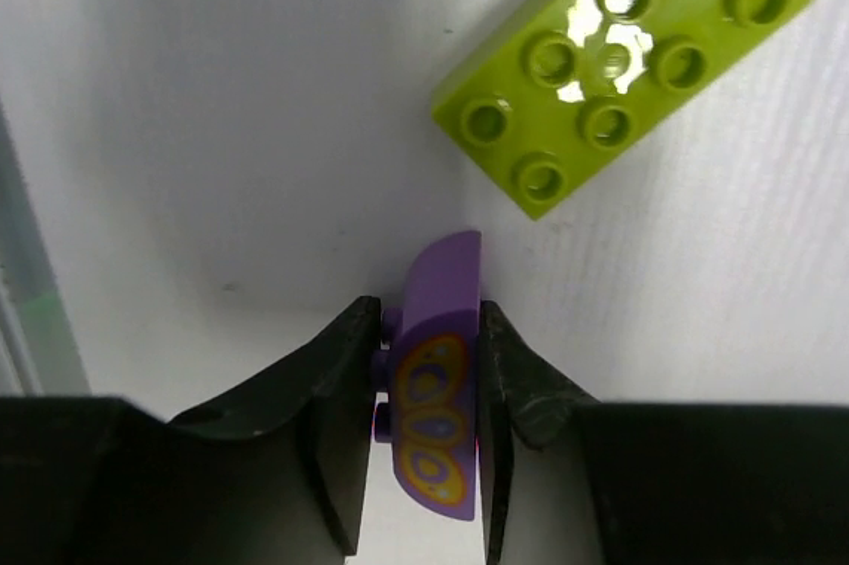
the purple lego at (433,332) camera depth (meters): 0.122
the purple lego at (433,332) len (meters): 0.060
